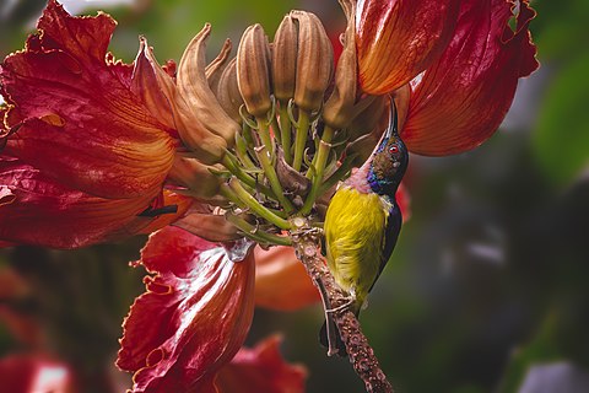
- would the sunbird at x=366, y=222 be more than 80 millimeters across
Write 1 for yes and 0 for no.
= 0
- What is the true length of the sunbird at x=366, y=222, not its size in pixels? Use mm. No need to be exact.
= 121
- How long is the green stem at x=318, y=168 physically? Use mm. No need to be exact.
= 43
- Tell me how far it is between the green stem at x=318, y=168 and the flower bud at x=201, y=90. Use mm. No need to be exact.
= 71
